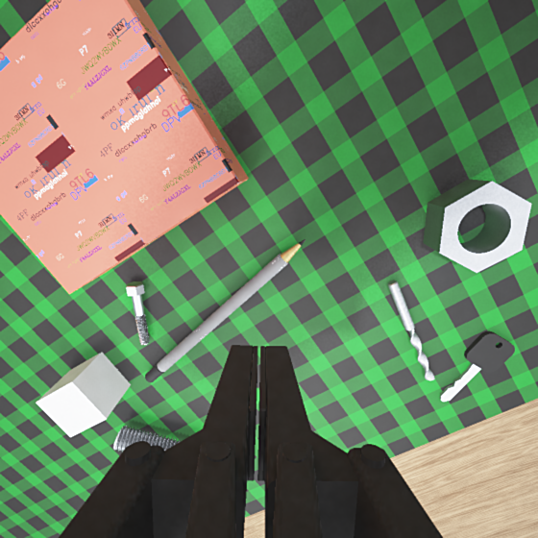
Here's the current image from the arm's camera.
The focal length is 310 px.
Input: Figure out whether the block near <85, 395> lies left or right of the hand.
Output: Left.
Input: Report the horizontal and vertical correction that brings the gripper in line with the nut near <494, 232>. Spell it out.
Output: Right twelve centimetres; up five centimetres.
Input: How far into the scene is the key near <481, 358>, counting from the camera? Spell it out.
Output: Nineteen centimetres.
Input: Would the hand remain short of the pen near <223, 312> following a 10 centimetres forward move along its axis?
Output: Nope.
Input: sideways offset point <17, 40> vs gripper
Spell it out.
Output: Left ten centimetres.
